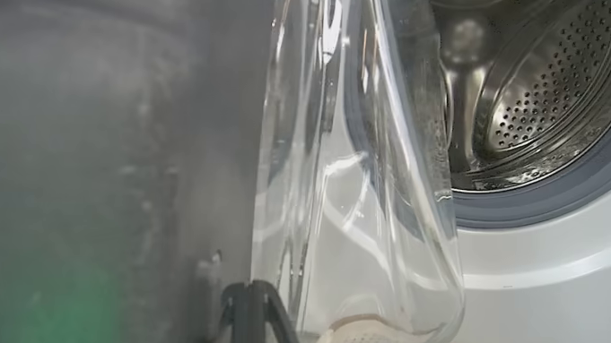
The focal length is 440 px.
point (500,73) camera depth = 718mm
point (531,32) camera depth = 684mm
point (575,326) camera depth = 535mm
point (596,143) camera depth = 482mm
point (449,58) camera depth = 720mm
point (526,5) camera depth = 666mm
